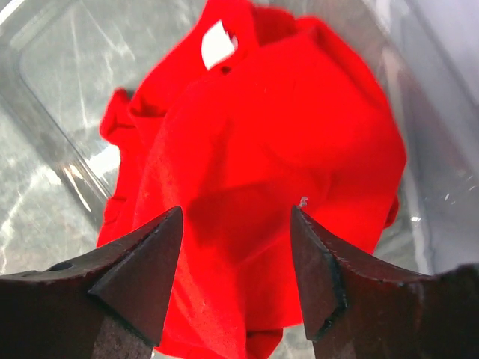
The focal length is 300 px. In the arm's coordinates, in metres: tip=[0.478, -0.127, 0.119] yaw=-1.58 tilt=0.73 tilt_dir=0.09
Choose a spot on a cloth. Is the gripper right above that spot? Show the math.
Cloth: at (287, 123)
Where the gripper would land: (237, 209)
Error right in the picture ≈ 0.027 m
Error up in the picture ≈ 0.046 m
Picture right, in the arm's axes = (cos(yaw), sin(yaw)) = (cos(-1.58), sin(-1.58)) = (-0.009, -1.000)
Picture up, in the arm's axes = (-sin(yaw), cos(yaw)) = (1.000, -0.009)
Move = error right × picture right + error up × picture up = 0.027 × (-0.009, -1.000) + 0.046 × (1.000, -0.009) = (0.046, -0.027) m
Goal = tip + move = (0.478, -0.127) + (0.046, -0.027) = (0.524, -0.154) m
Distance to move = √(0.046² + (-0.027)²) = 0.053 m
Lined up (within 0.02 m)? 0.053 ≥ 0.02, so no
